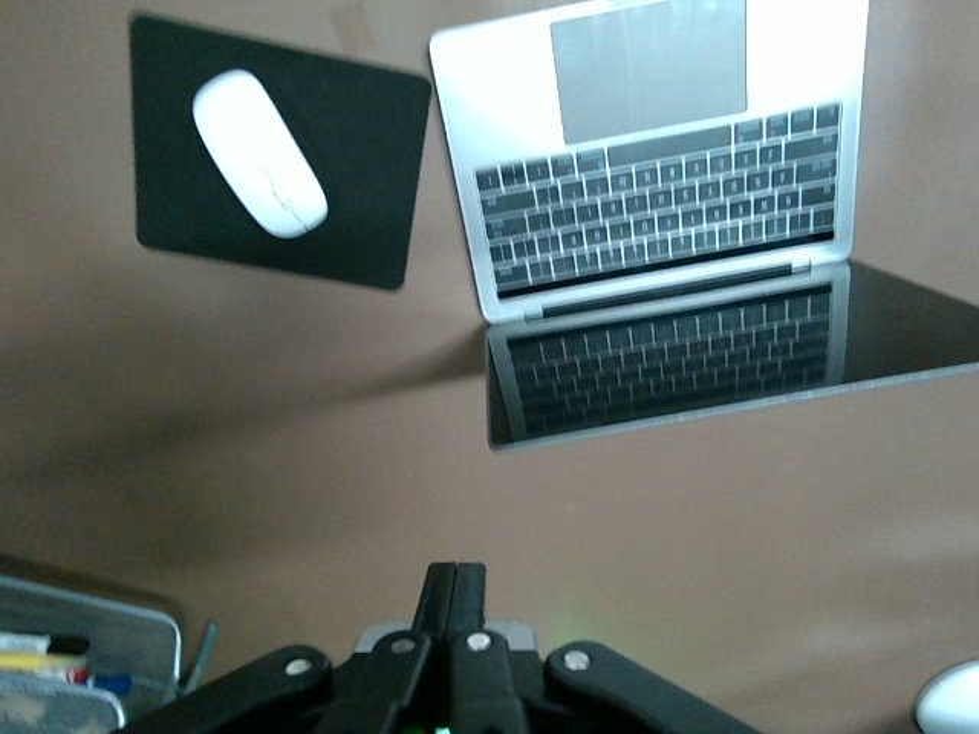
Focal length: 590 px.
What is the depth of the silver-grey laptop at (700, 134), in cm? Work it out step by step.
Actual size ≈ 29.8 cm
Opposite edges: (457, 178), (859, 107)
Apparent size = √((859 - 457)² + (178 - 107)²) = 408 px
Distance = focal length · actual size / apparent size = 590 · 29.8 / 408 = 43.1 cm
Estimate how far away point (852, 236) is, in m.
0.471
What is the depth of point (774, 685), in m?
0.679
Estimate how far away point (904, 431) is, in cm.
54.7
